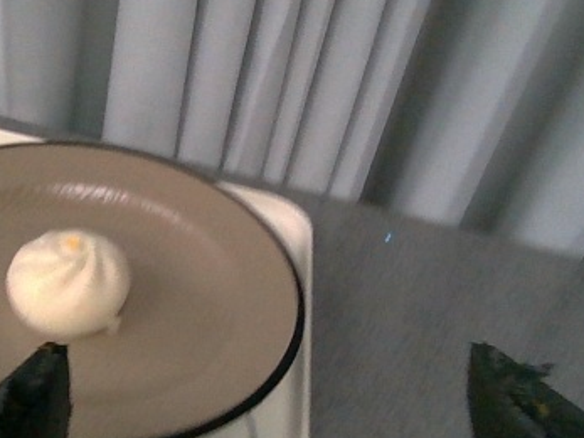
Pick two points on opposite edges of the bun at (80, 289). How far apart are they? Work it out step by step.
True size ≈ 5.7 cm
Endpoints: (9, 268), (125, 302)
Apparent size = √((125 - 9)² + (302 - 268)²) = 121 px
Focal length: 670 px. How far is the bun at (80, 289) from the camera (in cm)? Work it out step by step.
Depth = focal length · true size / apparent size = 670 · 5.7 / 121 = 31.6 cm
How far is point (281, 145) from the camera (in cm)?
51.5
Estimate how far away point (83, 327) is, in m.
0.312
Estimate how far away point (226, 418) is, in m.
0.268
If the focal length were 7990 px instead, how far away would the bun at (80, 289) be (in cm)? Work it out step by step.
Depth = focal length · true size / apparent size = 7990 · 5.7 / 121 = 376.4 cm
